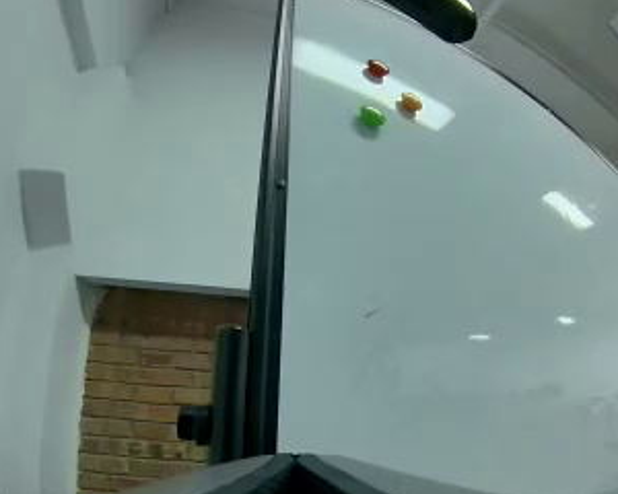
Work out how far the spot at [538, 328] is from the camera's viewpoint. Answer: 11 inches
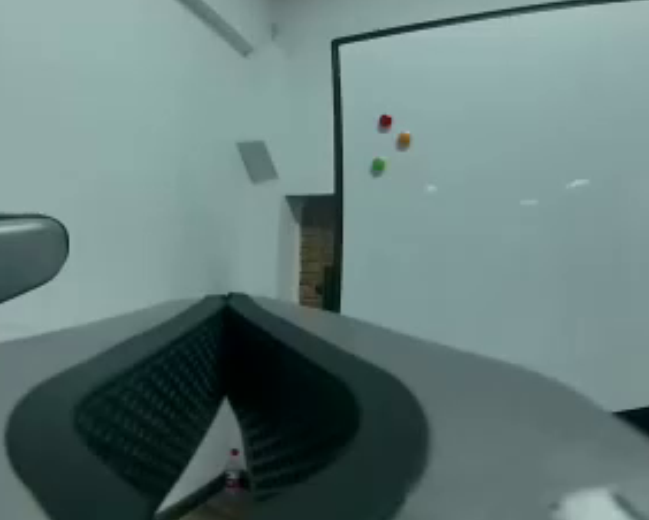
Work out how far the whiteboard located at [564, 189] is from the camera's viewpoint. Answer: 26 inches
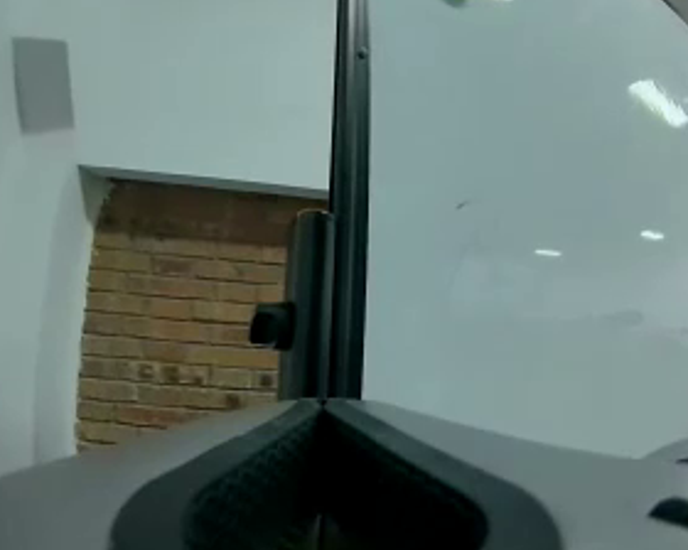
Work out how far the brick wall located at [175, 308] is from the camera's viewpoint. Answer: 37 inches
